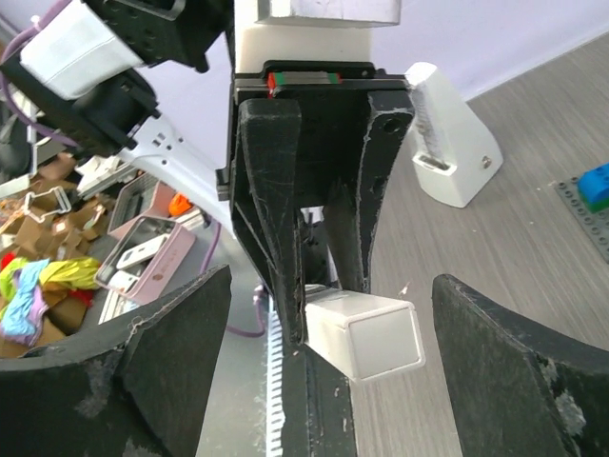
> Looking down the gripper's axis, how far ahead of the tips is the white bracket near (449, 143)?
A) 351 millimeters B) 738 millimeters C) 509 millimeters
A
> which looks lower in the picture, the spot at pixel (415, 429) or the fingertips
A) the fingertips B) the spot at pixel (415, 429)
B
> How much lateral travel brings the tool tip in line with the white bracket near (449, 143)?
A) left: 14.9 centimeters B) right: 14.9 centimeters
B
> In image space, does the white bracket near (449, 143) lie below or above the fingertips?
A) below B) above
B
